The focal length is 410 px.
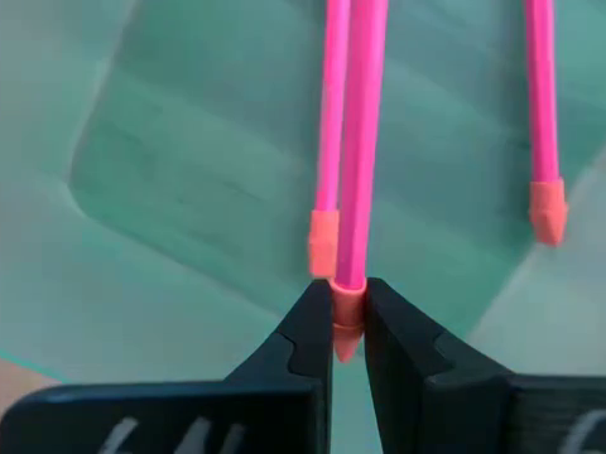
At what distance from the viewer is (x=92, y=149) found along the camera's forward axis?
0.151 meters

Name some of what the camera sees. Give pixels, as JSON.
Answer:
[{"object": "pink pencil", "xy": [364, 151]}]

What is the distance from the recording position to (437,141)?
0.483 feet

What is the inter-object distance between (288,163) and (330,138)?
1.8cm

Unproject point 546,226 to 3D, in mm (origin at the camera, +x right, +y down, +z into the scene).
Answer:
(89, 0, 146)

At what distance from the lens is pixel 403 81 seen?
0.143 metres

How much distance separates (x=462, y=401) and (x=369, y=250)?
0.353 feet

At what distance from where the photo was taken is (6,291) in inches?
6.54

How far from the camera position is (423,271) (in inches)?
6.28

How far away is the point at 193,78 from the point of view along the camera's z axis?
14.4cm

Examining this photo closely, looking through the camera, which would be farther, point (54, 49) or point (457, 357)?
point (54, 49)

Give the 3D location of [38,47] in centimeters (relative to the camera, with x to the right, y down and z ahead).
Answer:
(-9.2, -6.2, 14.3)

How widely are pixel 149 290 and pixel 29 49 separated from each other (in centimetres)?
9.6

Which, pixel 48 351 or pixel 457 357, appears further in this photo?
pixel 48 351

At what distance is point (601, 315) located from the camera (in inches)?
6.38

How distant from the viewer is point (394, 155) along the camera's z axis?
0.149 meters

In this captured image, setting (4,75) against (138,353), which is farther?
(138,353)

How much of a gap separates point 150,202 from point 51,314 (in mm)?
65
